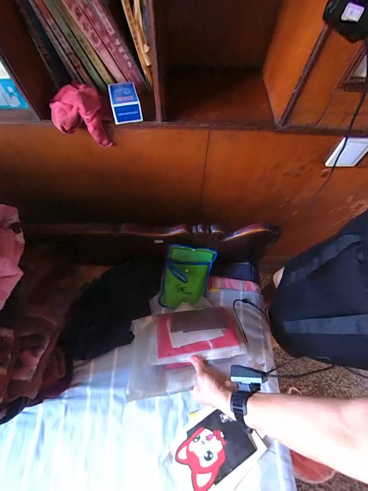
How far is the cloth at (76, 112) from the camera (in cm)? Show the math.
Endpoints: (50, 114), (110, 114)
Actual size ≈ 14.3 cm
Size in the image = 110 − 50 = 60 px
Focal length ≈ 200 px
Distance from the camera = focal length × actual size ÷ size in the image = 200 × 14.3 ÷ 60 = 47.7 cm
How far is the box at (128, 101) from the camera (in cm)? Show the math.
Endpoints: (121, 82), (129, 123)
Actual size ≈ 10.0 cm
Size in the image = √((129 − 121)² + (123 − 82)²) = 42 px
Distance from the camera = focal length × actual size ÷ size in the image = 200 × 10.0 ÷ 42 = 47.6 cm
